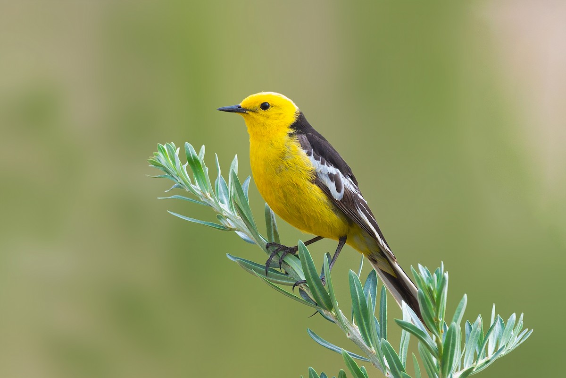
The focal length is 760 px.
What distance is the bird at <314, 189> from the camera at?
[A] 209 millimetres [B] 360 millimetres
B
